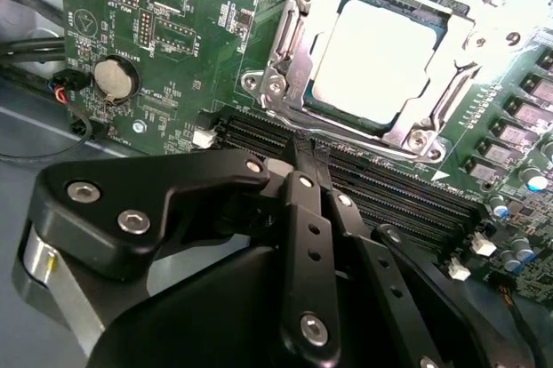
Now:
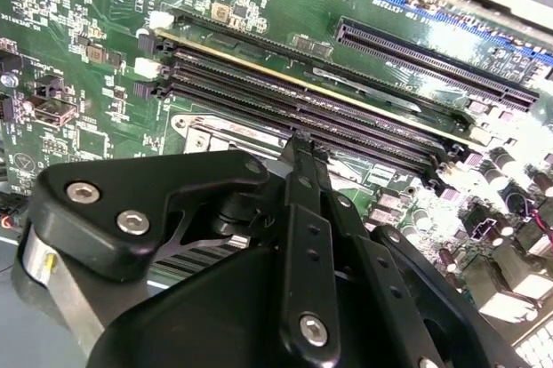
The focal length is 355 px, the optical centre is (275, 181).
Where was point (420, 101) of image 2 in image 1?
out of view
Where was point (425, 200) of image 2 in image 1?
out of view
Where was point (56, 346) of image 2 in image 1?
hidden
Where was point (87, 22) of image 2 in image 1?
out of view
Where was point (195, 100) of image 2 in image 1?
out of view
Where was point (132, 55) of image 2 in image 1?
out of view
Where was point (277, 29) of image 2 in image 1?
out of view
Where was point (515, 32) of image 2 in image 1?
out of view
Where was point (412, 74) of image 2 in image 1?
out of view
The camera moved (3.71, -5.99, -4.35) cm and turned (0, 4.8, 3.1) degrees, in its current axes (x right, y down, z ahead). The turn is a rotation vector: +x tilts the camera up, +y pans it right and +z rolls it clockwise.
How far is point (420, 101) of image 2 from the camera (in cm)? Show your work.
Match in image 1: out of view, so can't triangulate
Depth ≈ 15.6 cm
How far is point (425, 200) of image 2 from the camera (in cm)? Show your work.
Match in image 1: out of view, so can't triangulate
Depth ≈ 19.0 cm
